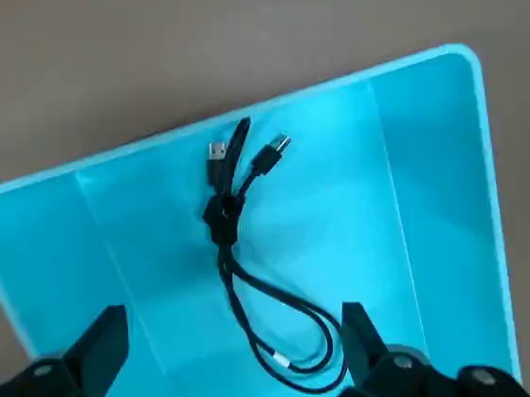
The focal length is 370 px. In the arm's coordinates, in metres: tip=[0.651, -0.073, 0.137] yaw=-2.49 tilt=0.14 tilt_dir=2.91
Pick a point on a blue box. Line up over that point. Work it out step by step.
Blue box: pixel (375, 213)
Going straight down, the gripper lands at: (233, 217)
Offset right in the picture ≈ 0.111 m
Offset up in the picture ≈ -0.004 m
Picture right, in the arm's axes = (cos(yaw), sin(yaw)) = (cos(-2.49), sin(-2.49)) = (-0.795, -0.606)
Picture up, in the arm's axes = (-sin(yaw), cos(yaw)) = (0.606, -0.795)
Move = offset right × picture right + offset up × picture up = 0.111 × (-0.795, -0.606) + (-0.004) × (0.606, -0.795) = (-0.091, -0.064) m
Goal = tip + move = (0.651, -0.073) + (-0.091, -0.064) = (0.560, -0.137) m
Length of the move = √((-0.091)² + (-0.064)²) = 0.111 m
Lined up before the move (within 0.02 m)? 0.111 ≥ 0.02, so no
